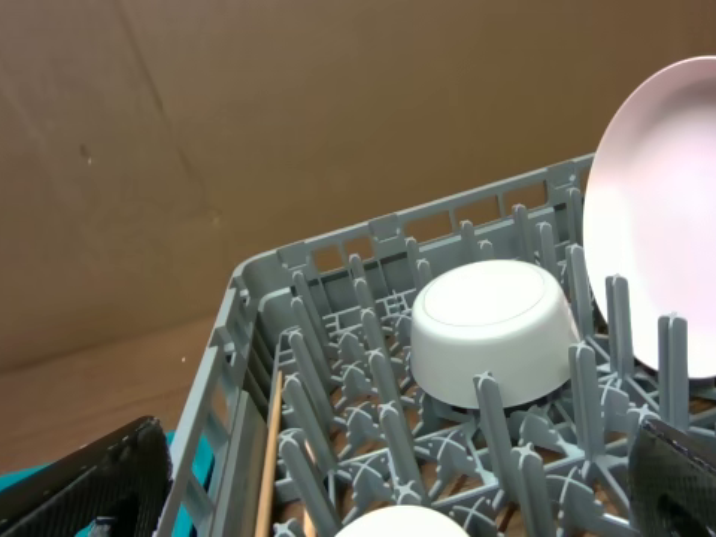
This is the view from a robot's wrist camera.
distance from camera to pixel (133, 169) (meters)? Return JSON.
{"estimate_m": 0.57}
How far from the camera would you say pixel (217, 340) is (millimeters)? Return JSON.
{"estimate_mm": 352}
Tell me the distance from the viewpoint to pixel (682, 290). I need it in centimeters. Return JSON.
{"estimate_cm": 29}
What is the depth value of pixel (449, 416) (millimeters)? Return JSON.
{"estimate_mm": 332}
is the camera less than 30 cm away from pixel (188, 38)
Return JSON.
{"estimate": false}
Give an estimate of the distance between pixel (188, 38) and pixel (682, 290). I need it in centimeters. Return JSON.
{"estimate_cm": 51}
